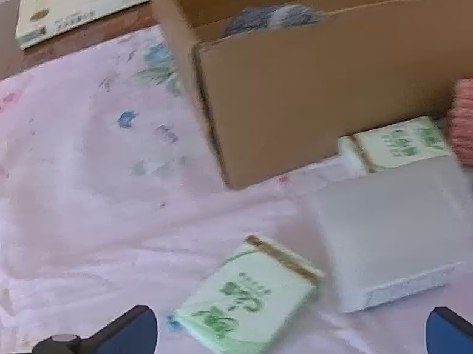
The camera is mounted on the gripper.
Which of the two gets the smaller horizontal pixel coordinate, the green tissue pack @ <249, 303> or the book @ <73, 2>?
Answer: The book.
Which side of the frame, left or right, holds the book @ <73, 2>?
Answer: Left.
